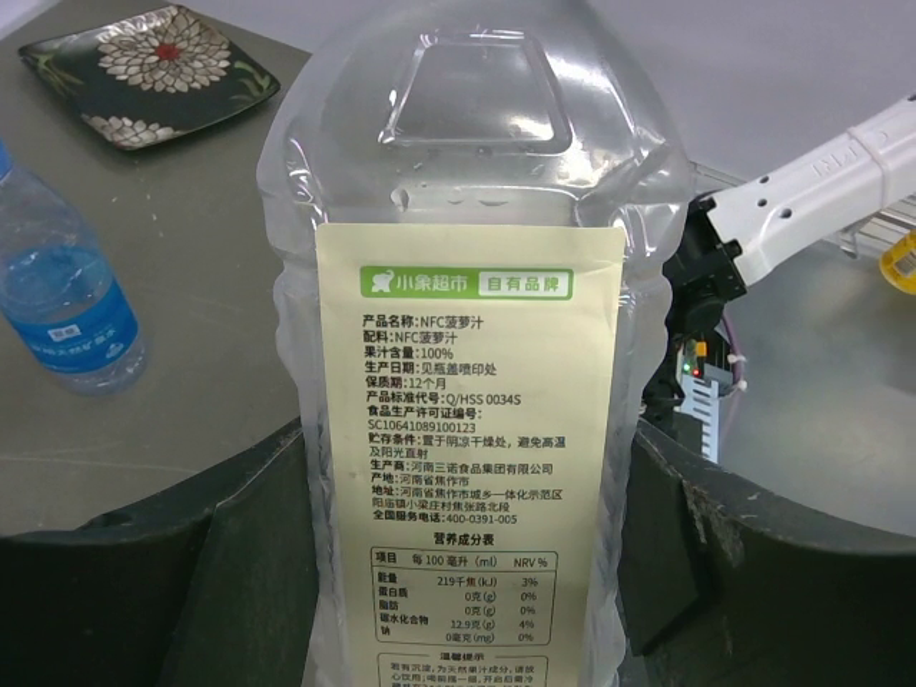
(1) distance from camera to the blue cap?
Solution: About 270 mm.
(2) In which lateral direction, left or right, does the blue cap sit relative to the gripper?
Solution: Left.
